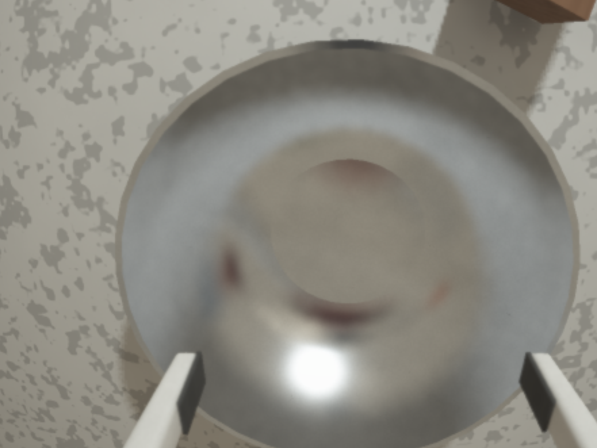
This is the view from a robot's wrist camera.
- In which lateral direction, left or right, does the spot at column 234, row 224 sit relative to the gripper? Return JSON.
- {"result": "left"}
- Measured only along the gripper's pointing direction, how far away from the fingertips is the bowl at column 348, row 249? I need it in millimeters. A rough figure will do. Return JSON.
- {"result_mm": 116}
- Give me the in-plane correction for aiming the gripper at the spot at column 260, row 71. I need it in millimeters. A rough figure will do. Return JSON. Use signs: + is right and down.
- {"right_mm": -33, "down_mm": -69}
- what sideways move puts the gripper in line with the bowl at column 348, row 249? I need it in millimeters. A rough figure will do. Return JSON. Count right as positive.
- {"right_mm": -2}
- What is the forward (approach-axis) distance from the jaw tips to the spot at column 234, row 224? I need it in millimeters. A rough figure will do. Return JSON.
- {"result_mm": 112}
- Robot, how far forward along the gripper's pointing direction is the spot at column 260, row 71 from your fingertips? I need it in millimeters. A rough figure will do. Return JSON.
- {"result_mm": 68}
